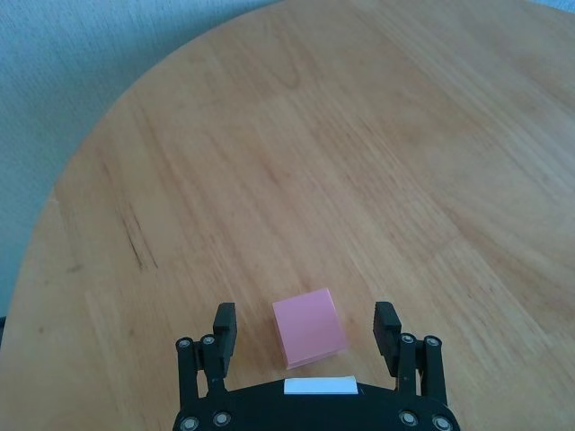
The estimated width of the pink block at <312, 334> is 2.9 cm.
